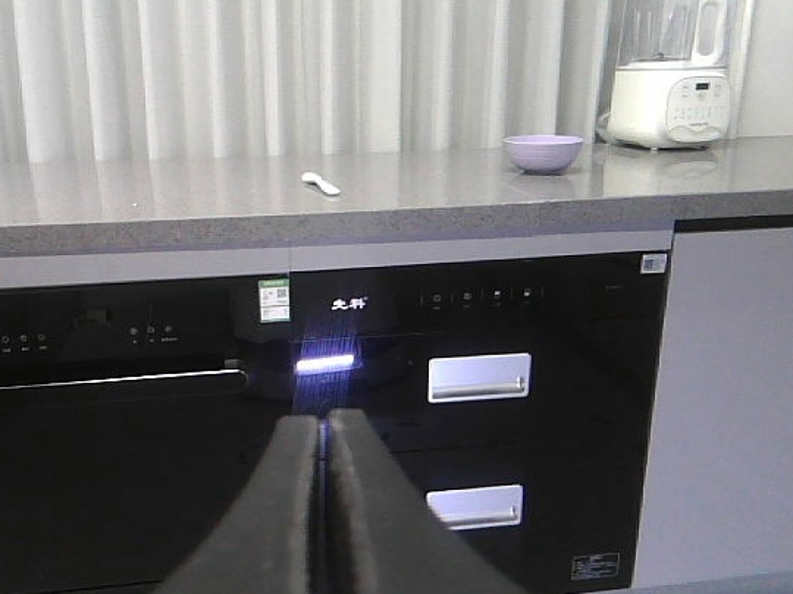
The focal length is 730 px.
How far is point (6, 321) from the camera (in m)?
1.02
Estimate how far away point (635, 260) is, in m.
1.12
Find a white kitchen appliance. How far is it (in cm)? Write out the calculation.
Pixel: (671, 100)
Edge pixels: (620, 51), (726, 63)
Size in the image = sqrt((726 - 620)**2 + (63 - 51)**2) = 107 px
Actual size ~ 22.9 cm
Distance = focal length * actual size / size in the image = 730 * 22.9 / 107 = 156.2 cm
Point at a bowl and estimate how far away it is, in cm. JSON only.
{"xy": [541, 154], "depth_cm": 124.9}
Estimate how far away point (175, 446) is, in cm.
110.3
